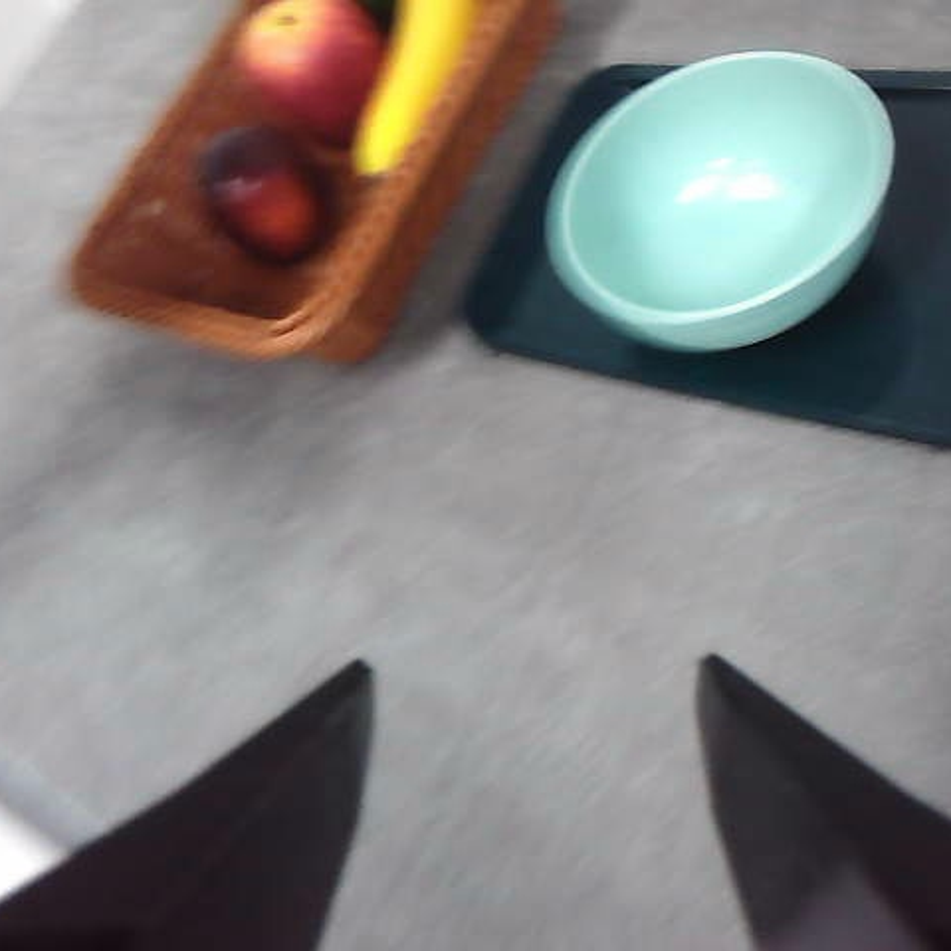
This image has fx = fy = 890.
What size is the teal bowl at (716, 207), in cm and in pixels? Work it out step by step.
True span ~ 12.3 cm
Edges: (605, 317), (849, 73)
Span in the image = sqrt((849 - 605)**2 + (317 - 73)**2) = 345 px
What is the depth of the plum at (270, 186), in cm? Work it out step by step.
True span ~ 5.2 cm
Edges: (220, 226), (303, 162)
Span in the image = sqrt((303 - 220)**2 + (226 - 162)**2) = 105 px
Depth = focal length * true span / span in the image = 890 * 5.2 / 105 = 44.1 cm
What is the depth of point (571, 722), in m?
0.320
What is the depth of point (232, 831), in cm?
8.0
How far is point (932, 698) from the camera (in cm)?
28.0
